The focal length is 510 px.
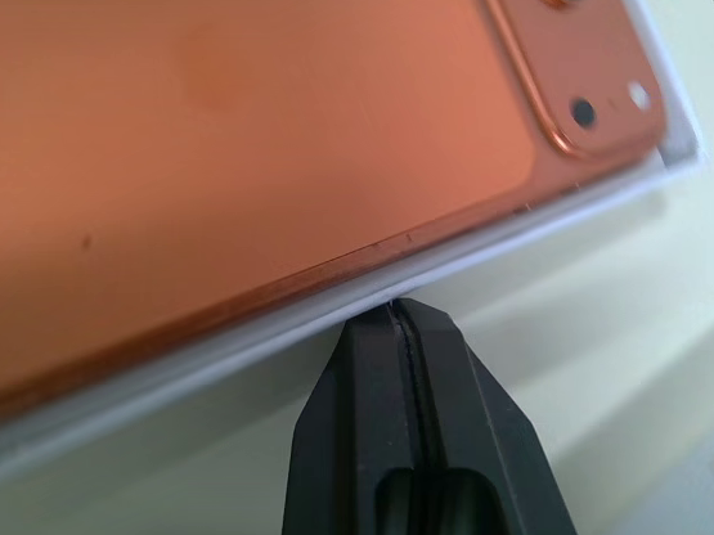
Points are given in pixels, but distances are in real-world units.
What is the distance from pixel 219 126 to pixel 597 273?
0.09 m

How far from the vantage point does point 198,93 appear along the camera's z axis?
7.8cm

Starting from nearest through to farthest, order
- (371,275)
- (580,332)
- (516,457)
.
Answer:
(516,457) < (371,275) < (580,332)

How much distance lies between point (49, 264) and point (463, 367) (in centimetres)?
5.9

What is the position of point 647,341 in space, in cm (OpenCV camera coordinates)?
(7.1, 1.8, 12.5)

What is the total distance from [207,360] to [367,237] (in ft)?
0.10

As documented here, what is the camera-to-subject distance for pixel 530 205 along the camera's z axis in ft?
0.34

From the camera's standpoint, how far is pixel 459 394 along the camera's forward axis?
6.7cm

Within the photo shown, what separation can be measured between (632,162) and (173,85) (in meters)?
0.10

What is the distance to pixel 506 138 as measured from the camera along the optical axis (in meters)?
0.10

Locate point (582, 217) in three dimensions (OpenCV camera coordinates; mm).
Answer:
(48, -10, 109)

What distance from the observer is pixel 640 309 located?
0.13 metres

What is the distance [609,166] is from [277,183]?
0.07 metres

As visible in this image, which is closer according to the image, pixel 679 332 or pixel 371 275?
pixel 371 275

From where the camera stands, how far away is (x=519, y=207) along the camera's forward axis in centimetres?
10.1

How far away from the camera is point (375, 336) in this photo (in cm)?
7.3

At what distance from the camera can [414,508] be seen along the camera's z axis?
0.202ft

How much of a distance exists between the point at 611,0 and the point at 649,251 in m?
0.06

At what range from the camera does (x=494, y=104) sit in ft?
0.32

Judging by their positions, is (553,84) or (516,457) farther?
(553,84)

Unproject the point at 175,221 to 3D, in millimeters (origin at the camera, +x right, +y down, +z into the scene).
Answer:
(-27, -7, 74)

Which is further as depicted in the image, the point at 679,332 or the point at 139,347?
the point at 679,332

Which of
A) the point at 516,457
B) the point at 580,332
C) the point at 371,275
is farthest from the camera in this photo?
the point at 580,332
